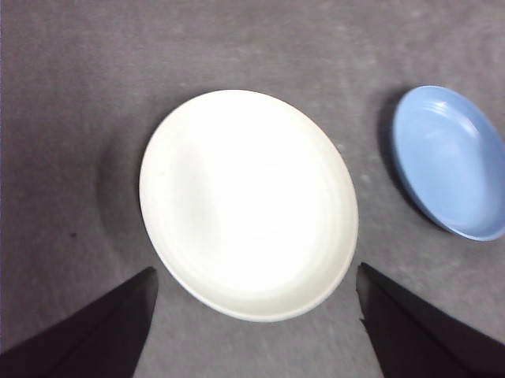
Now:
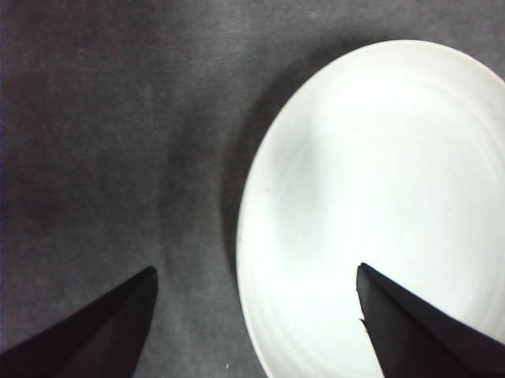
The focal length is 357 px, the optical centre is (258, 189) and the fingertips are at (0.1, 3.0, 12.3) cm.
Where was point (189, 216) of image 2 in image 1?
[115, 190]
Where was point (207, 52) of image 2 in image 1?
[120, 104]
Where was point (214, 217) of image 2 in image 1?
[130, 191]
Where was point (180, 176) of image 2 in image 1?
[108, 168]
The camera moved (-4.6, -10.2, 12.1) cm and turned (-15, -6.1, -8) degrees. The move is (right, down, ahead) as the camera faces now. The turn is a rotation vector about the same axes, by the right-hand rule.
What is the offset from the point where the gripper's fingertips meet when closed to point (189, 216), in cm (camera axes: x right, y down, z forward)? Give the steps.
Match in image 1: (115, 190)
Lens distortion: small
With the camera's turn undone = (115, 190) rotated by (15, 6.1, 8) degrees = (161, 79)
Parallax in y = 79 − 216 = -137 px
Pixels from centre = 79 − 189 = -110 px
Depth = (focal length × move down − pixels from centre × move ahead) / parallax = (357 × (-10.2) − (-110) × 12.1) / (-137) = (-3641.4 − (-1331)) / (-137) = -2310.4 / (-137) = 16.9 cm
Right of the camera = (x − centre x) × depth / focal length = (189 − 258) × 16.9 / 357 = -3.3 cm
Down from the camera = (y − centre y) × depth / focal length = (216 − 189) × 16.9 / 357 = 1.3 cm
From the fingertips = (right, down, depth) − fingertips = (-3.3, 1.3, 16.9) − (0.1, 3.0, 12.3) = (-3.4, -1.7, 4.6) cm
Between the fingers? no
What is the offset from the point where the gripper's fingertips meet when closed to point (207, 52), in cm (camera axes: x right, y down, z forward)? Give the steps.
Match in image 1: (120, 104)
Lens distortion: small
With the camera's turn undone = (120, 104) rotated by (15, 6.1, 8) degrees = (170, -17)
Parallax in y = -17 − 52 = -69 px
Pixels from centre = -17 − 189 = -206 px
Depth = (focal length × move down − pixels from centre × move ahead) / parallax = (357 × (-10.2) − (-206) × 12.1) / (-69) = (-3641.4 − (-2492.6)) / (-69) = -1148.8 / (-69) = 16.6 cm
Right of the camera = (x − centre x) × depth / focal length = (207 − 258) × 16.6 / 357 = -2.4 cm
Down from the camera = (y − centre y) × depth / focal length = (52 − 189) × 16.6 / 357 = -6.4 cm
From the fingertips = (right, down, depth) − fingertips = (-2.4, -6.4, 16.6) − (0.1, 3.0, 12.3) = (-2.5, -9.4, 4.3) cm
Between the fingers? no
